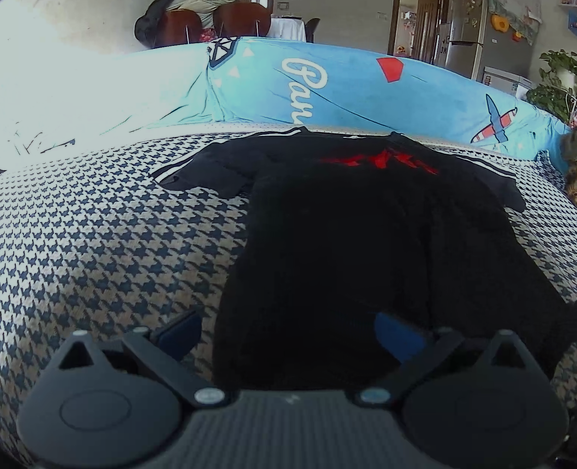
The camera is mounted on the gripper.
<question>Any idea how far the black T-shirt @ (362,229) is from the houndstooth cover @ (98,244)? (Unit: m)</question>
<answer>0.262</answer>
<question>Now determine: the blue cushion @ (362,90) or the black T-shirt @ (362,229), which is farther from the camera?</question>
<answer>blue cushion</answer>
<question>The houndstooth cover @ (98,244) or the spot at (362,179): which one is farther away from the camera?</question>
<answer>spot at (362,179)</answer>
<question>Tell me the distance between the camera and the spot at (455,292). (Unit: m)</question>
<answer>0.201</answer>
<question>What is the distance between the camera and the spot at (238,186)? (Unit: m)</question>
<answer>0.285</answer>
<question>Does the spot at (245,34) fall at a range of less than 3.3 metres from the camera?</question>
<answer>Yes</answer>
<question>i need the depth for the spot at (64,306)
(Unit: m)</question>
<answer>0.176</answer>
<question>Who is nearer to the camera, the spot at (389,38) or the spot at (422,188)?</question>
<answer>spot at (422,188)</answer>
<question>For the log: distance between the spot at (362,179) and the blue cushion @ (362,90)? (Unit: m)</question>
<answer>0.261</answer>
